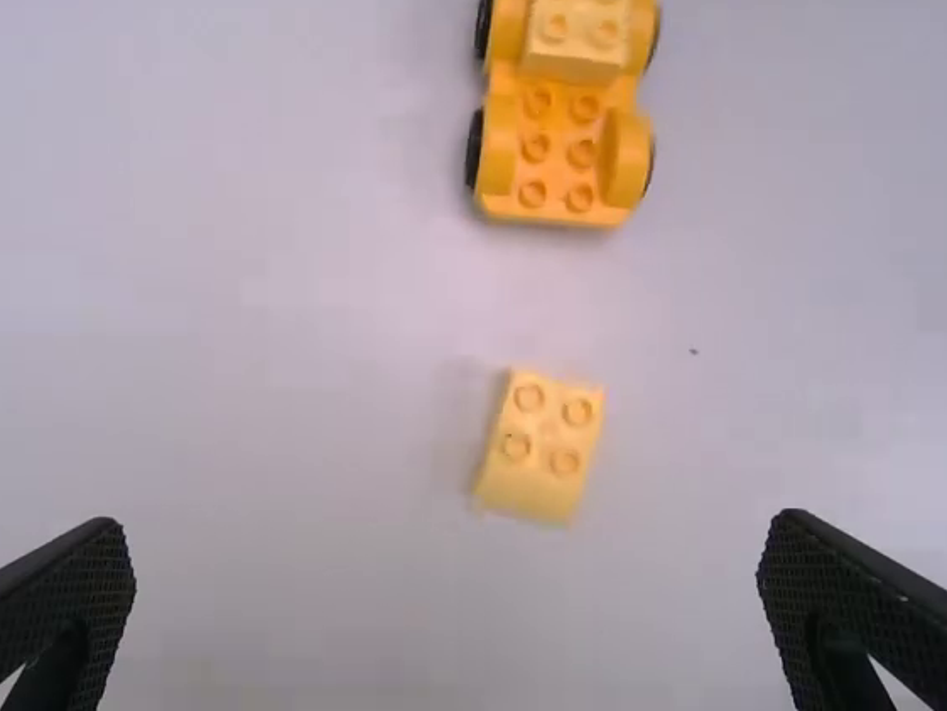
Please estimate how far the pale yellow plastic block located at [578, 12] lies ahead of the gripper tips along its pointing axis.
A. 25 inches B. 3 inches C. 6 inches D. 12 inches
C
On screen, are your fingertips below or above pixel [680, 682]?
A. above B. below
A
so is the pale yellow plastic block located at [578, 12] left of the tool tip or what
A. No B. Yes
A
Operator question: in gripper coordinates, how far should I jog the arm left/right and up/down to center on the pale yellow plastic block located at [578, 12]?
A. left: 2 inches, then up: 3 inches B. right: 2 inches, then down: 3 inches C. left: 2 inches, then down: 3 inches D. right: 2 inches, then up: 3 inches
D
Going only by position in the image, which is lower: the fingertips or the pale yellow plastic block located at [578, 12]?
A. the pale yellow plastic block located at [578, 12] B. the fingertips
B
